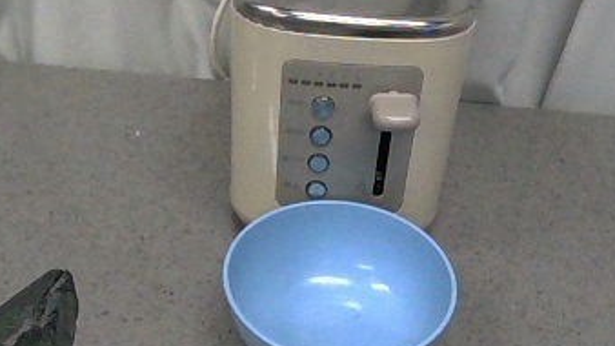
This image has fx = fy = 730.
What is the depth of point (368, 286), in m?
0.477
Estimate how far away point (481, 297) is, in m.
0.494
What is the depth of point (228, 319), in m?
0.462
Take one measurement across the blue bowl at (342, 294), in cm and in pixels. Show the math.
Physical size ≈ 13.0 cm
Edge pixels: (228, 296), (455, 296)
Apparent size = 455 − 228 = 227 px
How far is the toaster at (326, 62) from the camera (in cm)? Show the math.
Physical size ≈ 14.3 cm
Edge pixels: (232, 60), (464, 67)
Apparent size = √((464 − 232)² + (67 − 60)²) = 232 px
Depth = focal length × physical size / apparent size = 730 × 14.3 / 232 = 45.0 cm
